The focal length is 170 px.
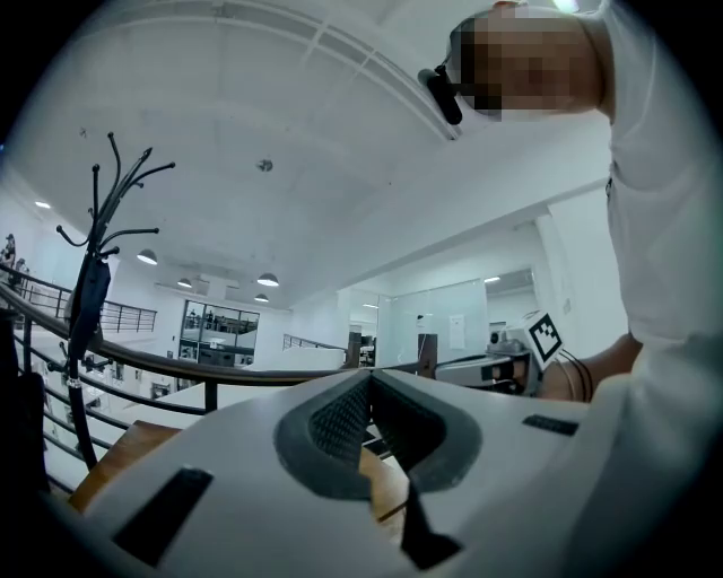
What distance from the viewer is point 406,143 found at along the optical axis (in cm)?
189.9

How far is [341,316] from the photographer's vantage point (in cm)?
379.4

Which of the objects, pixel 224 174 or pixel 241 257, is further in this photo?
pixel 241 257

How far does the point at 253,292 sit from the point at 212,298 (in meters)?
1.48

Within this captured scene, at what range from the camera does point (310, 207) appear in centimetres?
310.1

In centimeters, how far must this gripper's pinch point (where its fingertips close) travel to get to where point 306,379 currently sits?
92.3

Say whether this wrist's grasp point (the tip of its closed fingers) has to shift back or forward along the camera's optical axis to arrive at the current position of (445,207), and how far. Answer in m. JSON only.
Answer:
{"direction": "forward", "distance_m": 1.518}

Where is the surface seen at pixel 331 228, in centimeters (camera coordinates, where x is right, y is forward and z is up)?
(-74.1, 371.9, 137.0)

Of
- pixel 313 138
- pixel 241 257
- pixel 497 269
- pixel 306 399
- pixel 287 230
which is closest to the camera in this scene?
pixel 306 399

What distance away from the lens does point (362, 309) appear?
4.50 meters

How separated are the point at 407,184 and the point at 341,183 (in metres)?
1.11

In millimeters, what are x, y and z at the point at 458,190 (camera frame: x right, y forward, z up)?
(991, 1526, 1045)

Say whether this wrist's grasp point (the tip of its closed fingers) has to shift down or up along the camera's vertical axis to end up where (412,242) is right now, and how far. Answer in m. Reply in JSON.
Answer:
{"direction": "up", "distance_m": 0.601}

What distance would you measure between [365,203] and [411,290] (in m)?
2.48

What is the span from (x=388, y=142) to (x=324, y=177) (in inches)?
44.57

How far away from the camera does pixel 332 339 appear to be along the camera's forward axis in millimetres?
3657

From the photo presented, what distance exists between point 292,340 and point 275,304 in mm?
1776

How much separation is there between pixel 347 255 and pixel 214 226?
11.680 ft

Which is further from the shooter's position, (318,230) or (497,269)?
(318,230)

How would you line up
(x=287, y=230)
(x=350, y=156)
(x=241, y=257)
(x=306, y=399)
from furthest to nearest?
(x=241, y=257) → (x=287, y=230) → (x=350, y=156) → (x=306, y=399)

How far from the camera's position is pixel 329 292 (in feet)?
12.97

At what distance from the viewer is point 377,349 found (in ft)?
14.22

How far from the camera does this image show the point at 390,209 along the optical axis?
2.39m

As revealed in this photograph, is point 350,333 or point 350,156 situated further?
point 350,333

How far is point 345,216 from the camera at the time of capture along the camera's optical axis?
132.54 inches

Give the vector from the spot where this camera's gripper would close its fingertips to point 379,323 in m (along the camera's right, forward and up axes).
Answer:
(0.391, 4.425, -0.886)

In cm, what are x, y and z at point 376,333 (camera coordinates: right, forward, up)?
(33.5, 446.5, -120.3)
